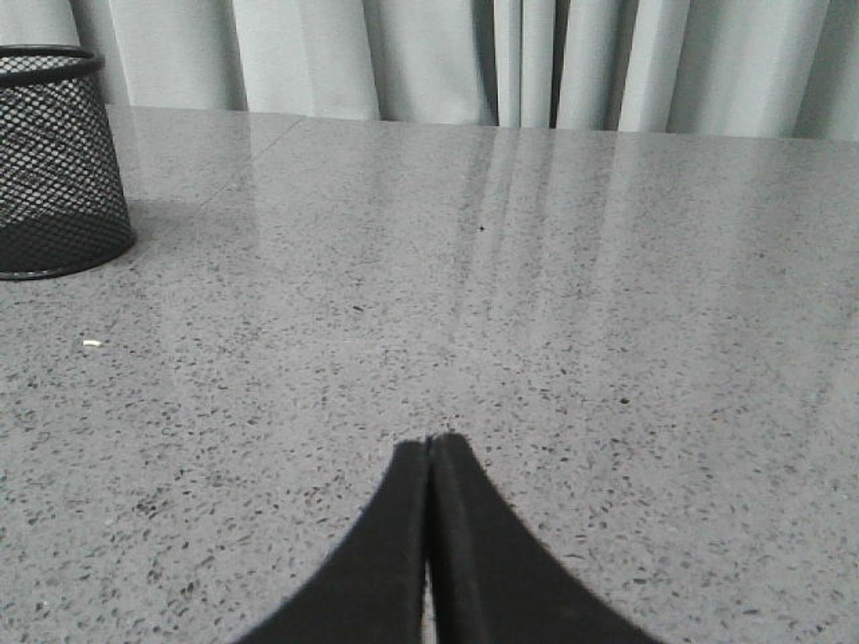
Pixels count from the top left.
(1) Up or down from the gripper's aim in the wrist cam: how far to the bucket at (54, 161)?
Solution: 0.026 m up
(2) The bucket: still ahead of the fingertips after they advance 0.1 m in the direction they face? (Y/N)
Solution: Y
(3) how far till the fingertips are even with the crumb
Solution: 0.158 m
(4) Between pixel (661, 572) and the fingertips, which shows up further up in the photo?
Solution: The fingertips
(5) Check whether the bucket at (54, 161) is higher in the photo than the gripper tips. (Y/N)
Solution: Y
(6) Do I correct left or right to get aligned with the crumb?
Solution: Left
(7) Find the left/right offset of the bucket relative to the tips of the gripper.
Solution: 0.174 m left
